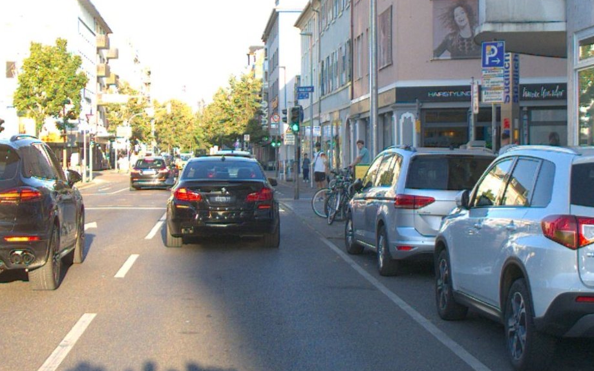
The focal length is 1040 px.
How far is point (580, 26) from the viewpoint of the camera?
19218mm

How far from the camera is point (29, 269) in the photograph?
11.1 metres

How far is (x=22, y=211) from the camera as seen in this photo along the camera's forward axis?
10667 mm

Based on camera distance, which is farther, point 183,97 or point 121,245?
point 183,97

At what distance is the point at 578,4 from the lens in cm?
1935

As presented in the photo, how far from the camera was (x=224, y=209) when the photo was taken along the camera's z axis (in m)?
16.1

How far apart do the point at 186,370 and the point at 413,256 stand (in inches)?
238

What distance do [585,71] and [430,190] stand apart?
7.59 m

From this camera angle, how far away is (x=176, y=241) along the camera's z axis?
16781 millimetres

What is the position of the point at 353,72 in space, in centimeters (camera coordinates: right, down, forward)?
(271, -517, 5033)

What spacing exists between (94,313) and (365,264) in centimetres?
569

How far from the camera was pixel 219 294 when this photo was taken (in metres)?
11.6

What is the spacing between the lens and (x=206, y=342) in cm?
862

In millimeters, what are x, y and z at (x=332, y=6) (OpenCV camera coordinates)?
(2023, -9694, 59083)

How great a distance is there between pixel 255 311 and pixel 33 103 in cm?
4592

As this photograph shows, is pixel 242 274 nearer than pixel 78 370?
No

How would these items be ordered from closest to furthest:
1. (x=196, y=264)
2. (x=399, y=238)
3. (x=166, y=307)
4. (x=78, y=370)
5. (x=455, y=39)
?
(x=78, y=370), (x=166, y=307), (x=399, y=238), (x=196, y=264), (x=455, y=39)

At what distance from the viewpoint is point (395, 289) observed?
12222 mm

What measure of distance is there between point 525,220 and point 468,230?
5.11ft

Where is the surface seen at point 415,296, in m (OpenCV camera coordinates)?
(1.29, 1.16, 11.55)

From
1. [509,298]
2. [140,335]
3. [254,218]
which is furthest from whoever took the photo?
[254,218]

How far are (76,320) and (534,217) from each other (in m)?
4.35
